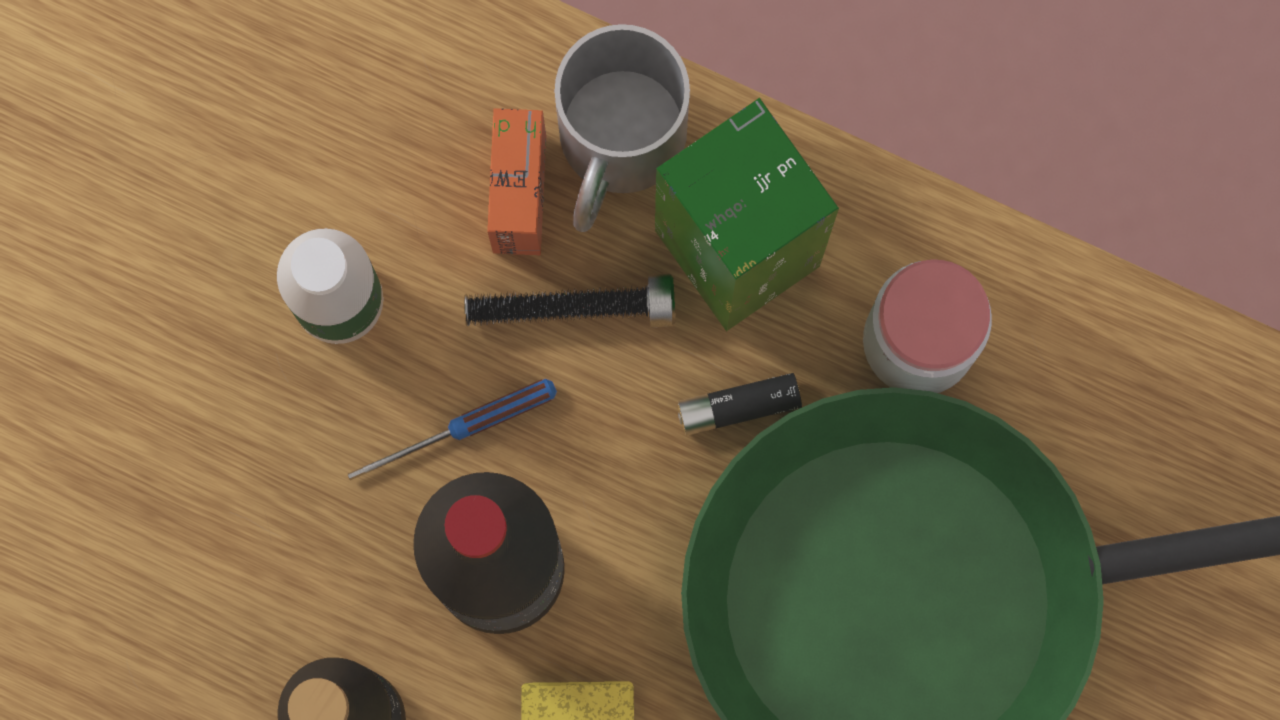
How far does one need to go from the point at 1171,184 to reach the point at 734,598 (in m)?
0.905

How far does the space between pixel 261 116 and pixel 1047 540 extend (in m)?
0.525

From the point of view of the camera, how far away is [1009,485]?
200.0 centimetres

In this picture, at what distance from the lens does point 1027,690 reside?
1.988 metres

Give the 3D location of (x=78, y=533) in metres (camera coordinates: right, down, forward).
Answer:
(-0.327, 0.101, 2.008)

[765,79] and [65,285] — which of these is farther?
[765,79]

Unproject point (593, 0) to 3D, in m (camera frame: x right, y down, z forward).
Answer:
(-0.038, -0.291, 2.795)

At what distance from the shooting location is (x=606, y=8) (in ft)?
9.166

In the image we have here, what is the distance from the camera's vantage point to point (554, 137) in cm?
203.9

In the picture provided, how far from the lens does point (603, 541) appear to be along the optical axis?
6.587 ft

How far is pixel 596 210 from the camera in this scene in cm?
200.0

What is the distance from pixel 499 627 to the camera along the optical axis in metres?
1.933

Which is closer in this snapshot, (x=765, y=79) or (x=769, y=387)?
(x=769, y=387)

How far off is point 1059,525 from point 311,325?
0.443m

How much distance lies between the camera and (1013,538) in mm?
2004

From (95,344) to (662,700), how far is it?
392 mm

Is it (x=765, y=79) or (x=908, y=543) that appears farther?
(x=765, y=79)

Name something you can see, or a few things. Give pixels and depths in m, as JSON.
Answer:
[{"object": "box", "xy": [743, 214], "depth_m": 1.832}, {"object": "battery", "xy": [739, 404], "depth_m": 1.997}]
